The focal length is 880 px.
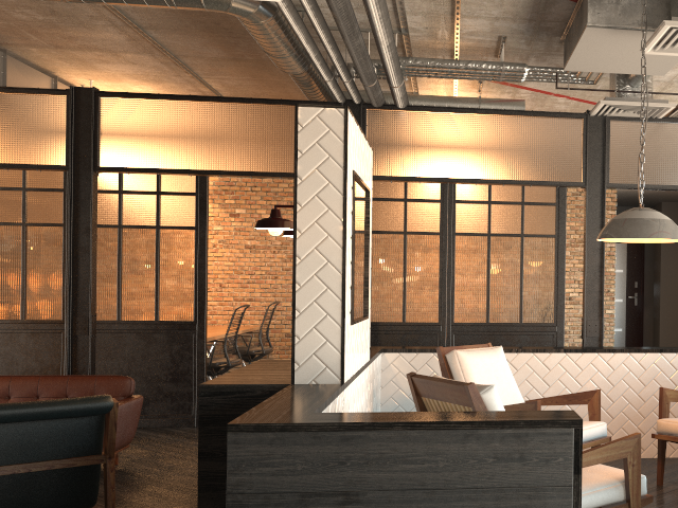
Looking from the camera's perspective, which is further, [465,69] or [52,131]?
[52,131]

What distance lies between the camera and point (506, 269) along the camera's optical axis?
8176 mm

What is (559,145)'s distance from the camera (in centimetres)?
712

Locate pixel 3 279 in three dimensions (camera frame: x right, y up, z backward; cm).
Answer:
(-274, -24, -870)

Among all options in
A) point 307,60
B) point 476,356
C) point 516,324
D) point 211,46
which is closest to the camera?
point 476,356

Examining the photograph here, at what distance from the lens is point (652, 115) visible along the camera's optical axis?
6966 mm

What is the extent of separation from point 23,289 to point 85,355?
145cm

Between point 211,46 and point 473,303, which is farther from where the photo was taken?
point 473,303

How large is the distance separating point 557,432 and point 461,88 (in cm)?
567

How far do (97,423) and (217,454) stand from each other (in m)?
0.52

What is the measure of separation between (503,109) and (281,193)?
18.0 feet

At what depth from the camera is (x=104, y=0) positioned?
5.22m

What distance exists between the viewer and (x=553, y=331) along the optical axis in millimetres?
8077

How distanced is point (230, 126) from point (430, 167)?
1.56 metres

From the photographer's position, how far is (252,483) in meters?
3.08

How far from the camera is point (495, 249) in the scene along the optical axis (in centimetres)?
820

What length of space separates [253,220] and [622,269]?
19.6ft

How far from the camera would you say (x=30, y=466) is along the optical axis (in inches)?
164

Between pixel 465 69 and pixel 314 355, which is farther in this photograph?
pixel 465 69

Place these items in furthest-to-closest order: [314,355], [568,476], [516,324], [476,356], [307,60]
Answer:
1. [516,324]
2. [307,60]
3. [476,356]
4. [314,355]
5. [568,476]

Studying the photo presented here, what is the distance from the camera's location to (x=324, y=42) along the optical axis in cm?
553

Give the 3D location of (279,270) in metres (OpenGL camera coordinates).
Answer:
(-0.72, -0.22, -12.20)

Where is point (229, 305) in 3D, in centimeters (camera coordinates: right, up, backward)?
(-133, -68, -1225)
